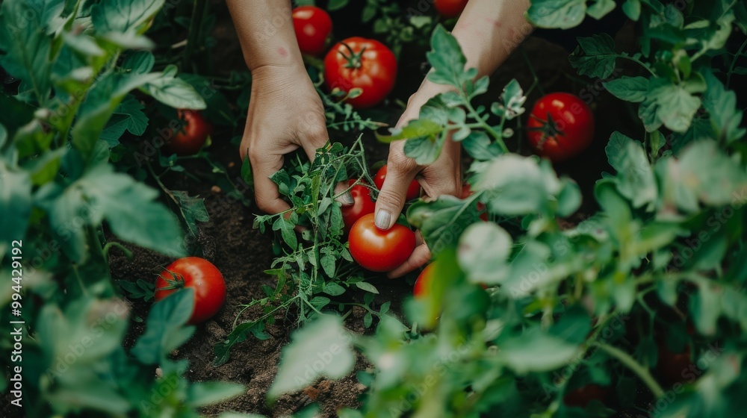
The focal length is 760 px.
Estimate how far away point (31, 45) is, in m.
0.456
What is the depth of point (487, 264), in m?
0.404
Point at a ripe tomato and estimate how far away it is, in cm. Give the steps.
Location: (361, 70)
Endpoints: (327, 54), (394, 86)
Apparent span = √((394 − 327)² + (86 − 54)²) = 74 px
Physical span ≈ 7.5 cm
Depth = focal length × physical span ÷ apparent span = 760 × 7.5 ÷ 74 = 77.0 cm
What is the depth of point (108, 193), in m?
0.422
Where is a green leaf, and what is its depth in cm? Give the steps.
Location: (314, 356)
Endpoints: (267, 394), (345, 330)
Apparent span = √((345 − 267)² + (394 − 330)²) = 101 px
Physical span ≈ 5.7 cm
Depth = focal length × physical span ÷ apparent span = 760 × 5.7 ÷ 101 = 42.9 cm
